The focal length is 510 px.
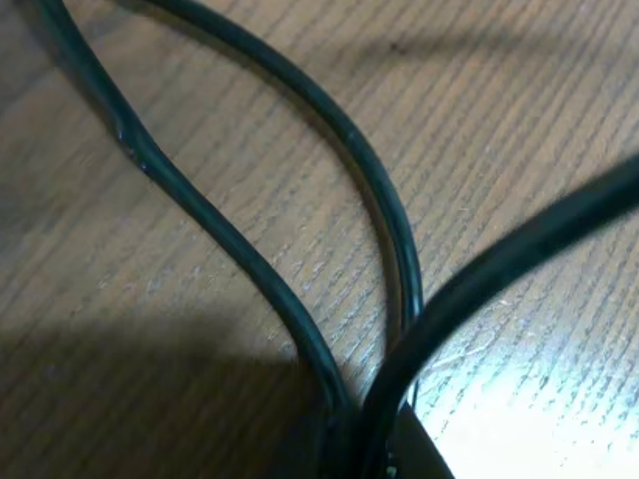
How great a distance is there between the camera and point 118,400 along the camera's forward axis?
0.101m

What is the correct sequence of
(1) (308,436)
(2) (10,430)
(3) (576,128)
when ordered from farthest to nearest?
(3) (576,128)
(2) (10,430)
(1) (308,436)

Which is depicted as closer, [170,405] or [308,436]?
[308,436]

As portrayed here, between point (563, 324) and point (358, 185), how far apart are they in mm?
58

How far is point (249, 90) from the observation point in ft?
0.382

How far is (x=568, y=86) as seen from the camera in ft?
0.416

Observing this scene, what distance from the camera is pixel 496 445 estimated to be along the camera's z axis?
10.7 centimetres

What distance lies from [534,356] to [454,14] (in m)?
0.087

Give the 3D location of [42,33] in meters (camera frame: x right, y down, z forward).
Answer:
(-0.059, -0.044, 0.113)

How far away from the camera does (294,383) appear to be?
0.345ft

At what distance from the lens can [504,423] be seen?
10.8cm

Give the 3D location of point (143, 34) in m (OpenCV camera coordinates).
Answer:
(-0.039, -0.045, 0.116)

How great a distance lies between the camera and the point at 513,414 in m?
0.108

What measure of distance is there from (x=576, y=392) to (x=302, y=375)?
6.3 centimetres

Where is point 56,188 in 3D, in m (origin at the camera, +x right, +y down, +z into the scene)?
(-0.054, -0.010, 0.107)

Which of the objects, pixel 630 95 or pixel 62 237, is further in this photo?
pixel 630 95

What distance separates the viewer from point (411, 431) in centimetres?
7.7

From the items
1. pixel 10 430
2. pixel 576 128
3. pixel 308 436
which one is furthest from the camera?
pixel 576 128

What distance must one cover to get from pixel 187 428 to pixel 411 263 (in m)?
0.057

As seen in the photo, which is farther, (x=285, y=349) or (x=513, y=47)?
(x=513, y=47)

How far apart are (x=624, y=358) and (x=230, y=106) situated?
0.109 meters

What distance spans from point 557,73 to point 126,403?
0.418 feet

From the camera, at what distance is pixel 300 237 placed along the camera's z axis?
111mm
